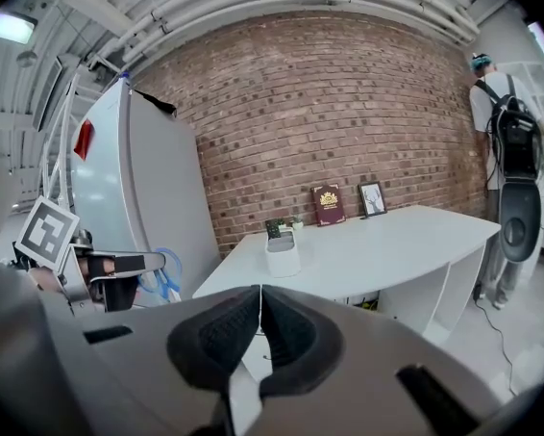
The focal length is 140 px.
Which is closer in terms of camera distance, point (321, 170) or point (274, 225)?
point (274, 225)

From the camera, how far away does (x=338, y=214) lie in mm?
800

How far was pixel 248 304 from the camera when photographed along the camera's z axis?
0.09 meters

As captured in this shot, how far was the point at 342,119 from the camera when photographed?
773 mm

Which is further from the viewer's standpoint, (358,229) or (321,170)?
(321,170)

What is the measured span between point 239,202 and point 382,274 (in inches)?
32.30

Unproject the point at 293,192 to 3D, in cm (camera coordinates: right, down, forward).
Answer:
(13.5, -16.0, 88.5)

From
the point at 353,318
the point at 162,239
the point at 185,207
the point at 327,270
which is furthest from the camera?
the point at 185,207

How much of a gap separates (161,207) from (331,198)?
2.768 feet

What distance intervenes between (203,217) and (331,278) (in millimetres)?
734

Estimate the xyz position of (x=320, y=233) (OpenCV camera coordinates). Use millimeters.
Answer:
(249, 79, 730)

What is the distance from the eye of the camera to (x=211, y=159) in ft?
2.90

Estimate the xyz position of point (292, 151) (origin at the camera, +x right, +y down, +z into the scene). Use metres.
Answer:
(0.130, -0.405, 0.838)

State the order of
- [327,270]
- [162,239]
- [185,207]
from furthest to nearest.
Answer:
[185,207]
[162,239]
[327,270]

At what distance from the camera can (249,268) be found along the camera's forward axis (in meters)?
0.52

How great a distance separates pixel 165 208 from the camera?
505 millimetres

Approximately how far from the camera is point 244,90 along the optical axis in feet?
2.55

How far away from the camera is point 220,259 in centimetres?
93.6

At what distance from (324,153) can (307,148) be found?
11.1 centimetres

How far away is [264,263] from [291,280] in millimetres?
153

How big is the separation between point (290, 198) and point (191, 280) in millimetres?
707

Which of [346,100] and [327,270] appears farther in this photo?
[346,100]

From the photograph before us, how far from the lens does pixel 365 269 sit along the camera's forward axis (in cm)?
37.9
